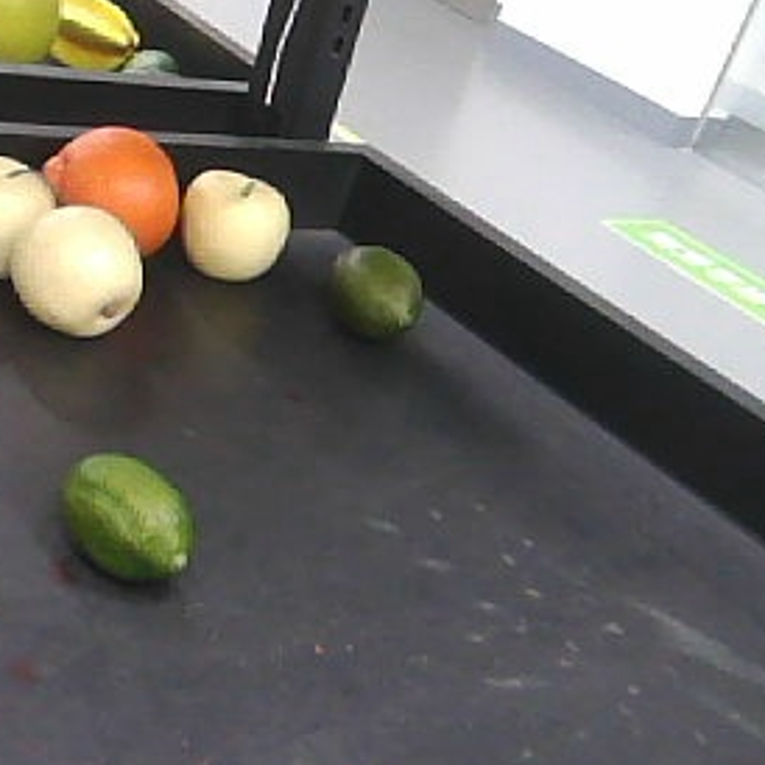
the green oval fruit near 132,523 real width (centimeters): 5
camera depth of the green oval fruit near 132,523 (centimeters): 66
